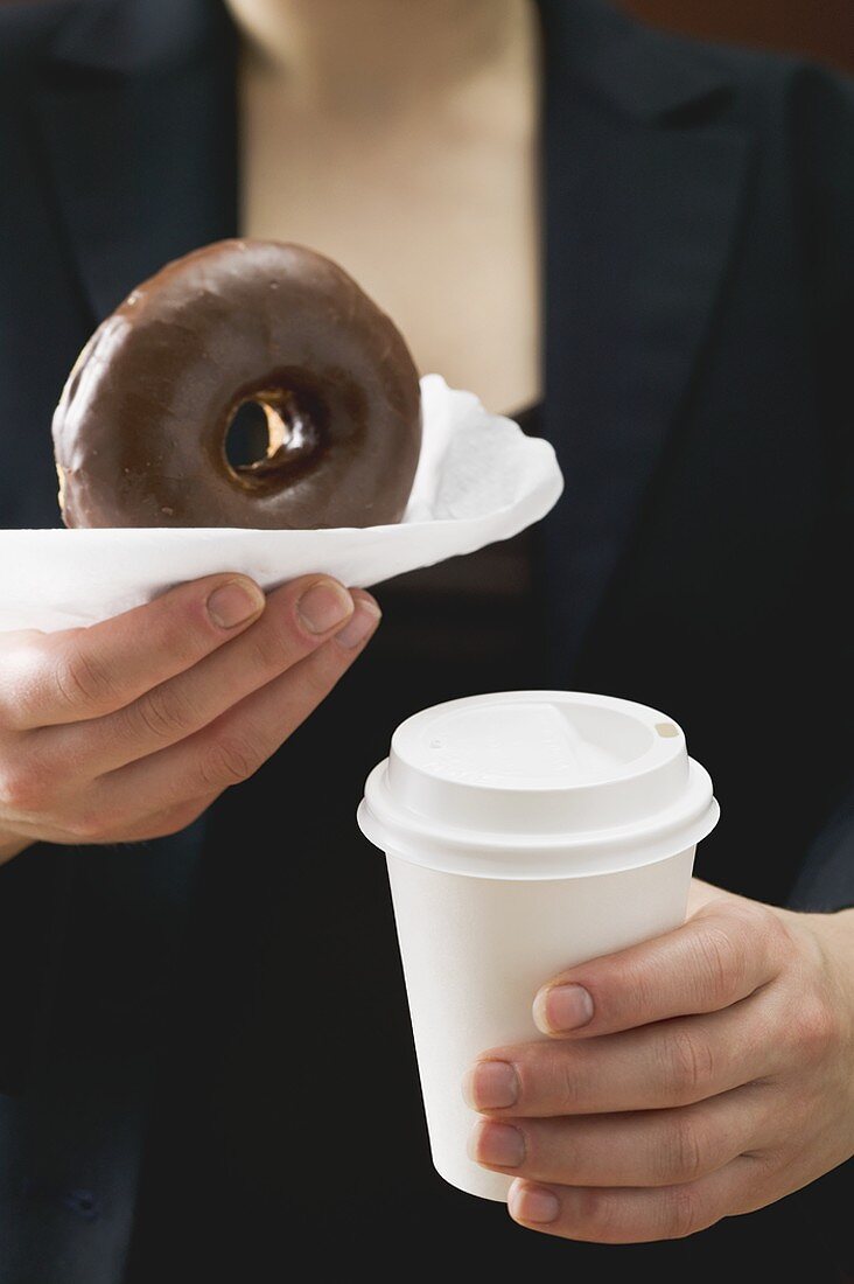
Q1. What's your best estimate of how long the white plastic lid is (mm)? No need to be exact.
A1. 82

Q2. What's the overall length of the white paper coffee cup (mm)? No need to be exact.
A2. 119

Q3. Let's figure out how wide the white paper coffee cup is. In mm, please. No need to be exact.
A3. 80

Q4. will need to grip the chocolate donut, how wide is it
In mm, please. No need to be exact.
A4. 95

